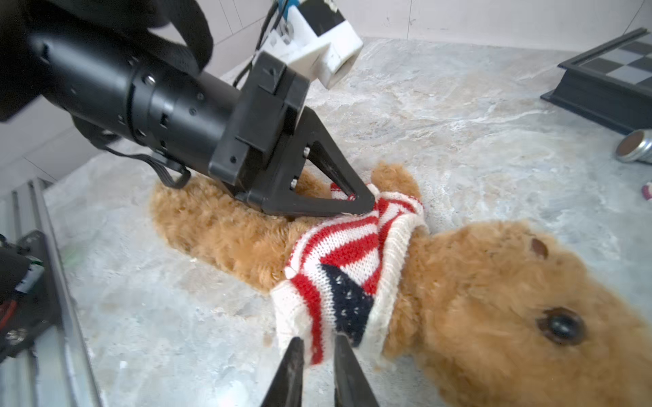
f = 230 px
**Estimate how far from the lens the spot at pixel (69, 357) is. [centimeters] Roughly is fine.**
24 centimeters from the camera.

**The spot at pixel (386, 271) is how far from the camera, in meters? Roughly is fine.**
It's roughly 0.14 meters from the lens.

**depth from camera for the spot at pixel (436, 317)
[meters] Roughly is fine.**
It's 0.14 meters away.

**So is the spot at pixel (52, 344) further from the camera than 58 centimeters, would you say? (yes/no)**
no

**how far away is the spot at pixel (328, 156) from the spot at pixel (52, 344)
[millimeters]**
Looks like 358 millimeters.

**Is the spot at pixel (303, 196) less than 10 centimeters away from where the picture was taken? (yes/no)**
no

